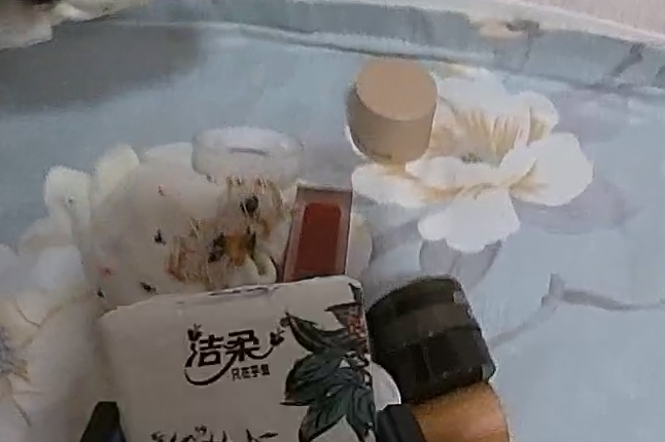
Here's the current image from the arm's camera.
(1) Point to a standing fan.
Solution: standing fan not visible
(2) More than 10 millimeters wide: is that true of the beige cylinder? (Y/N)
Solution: Y
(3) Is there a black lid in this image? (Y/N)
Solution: Y
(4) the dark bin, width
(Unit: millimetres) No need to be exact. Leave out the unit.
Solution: dark bin not found
